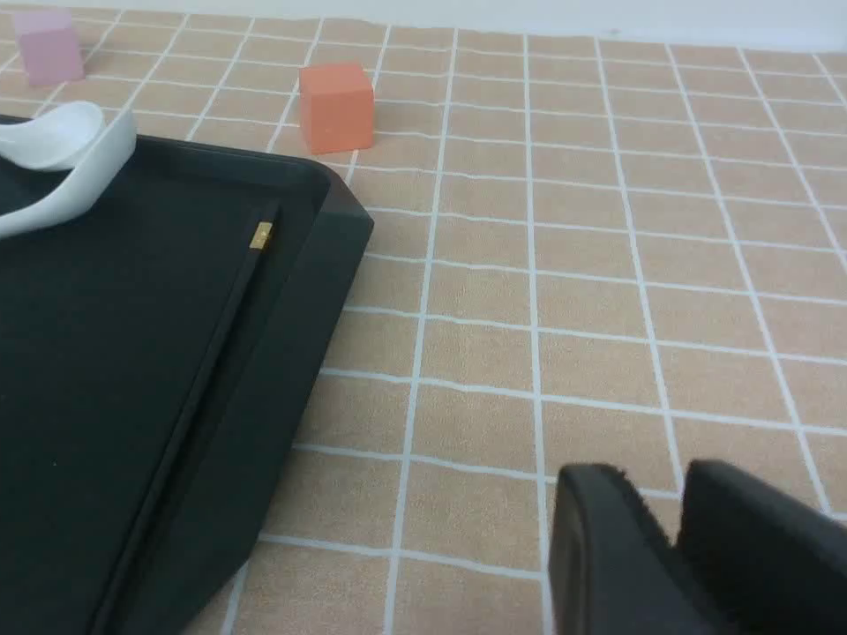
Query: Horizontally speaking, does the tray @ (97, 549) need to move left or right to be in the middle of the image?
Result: Right.
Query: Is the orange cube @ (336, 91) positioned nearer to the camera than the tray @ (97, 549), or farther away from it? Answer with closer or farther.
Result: Farther.
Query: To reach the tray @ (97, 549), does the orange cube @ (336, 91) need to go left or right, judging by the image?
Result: Left.
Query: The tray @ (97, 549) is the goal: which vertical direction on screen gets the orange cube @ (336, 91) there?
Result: Down.
